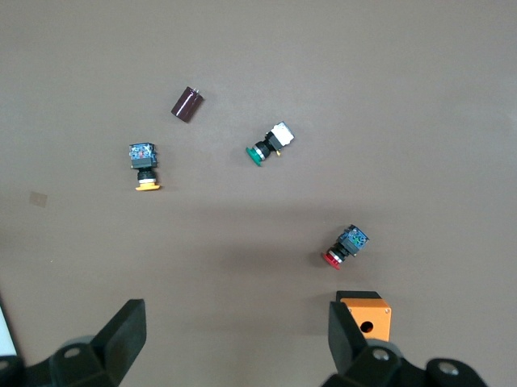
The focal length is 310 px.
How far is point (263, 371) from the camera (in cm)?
59.7
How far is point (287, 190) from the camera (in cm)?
54.9
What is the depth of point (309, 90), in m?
0.53
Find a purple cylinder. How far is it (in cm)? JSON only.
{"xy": [191, 98], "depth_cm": 50.4}
